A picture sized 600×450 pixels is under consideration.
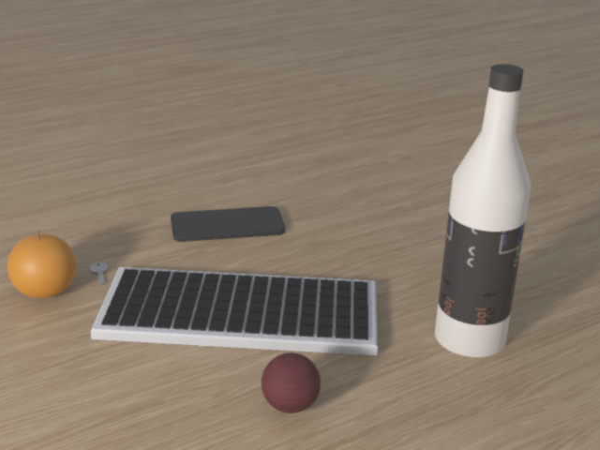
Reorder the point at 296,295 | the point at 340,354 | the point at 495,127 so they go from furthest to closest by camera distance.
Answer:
the point at 296,295
the point at 340,354
the point at 495,127

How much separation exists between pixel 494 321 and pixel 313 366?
0.21 m

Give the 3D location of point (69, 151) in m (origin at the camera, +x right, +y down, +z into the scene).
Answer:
(-0.349, -0.111, 1.406)

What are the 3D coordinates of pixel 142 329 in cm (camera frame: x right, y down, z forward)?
(-16.5, 11.0, 97.8)

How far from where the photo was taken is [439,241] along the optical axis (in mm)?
1192

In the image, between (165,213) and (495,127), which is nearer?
(495,127)

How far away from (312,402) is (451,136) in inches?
28.90

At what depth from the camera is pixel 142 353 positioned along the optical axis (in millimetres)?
964

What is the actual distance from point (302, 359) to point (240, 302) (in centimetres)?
17.1

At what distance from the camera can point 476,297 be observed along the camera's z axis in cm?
94.1

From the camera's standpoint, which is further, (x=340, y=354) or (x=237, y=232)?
(x=237, y=232)

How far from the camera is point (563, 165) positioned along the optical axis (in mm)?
1409

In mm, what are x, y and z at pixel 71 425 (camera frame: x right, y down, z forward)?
(-212, 186, 864)

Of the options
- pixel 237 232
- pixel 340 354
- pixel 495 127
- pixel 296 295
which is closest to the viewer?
pixel 495 127

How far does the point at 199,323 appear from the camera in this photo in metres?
0.98

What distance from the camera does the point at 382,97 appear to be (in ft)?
5.40

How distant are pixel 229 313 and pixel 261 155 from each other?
0.45m

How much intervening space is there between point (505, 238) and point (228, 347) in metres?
0.31

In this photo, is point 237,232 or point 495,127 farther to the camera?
point 237,232

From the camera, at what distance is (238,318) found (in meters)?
1.00

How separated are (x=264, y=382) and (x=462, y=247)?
0.777 ft

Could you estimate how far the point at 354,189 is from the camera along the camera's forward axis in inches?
51.84

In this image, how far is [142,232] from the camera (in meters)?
1.19
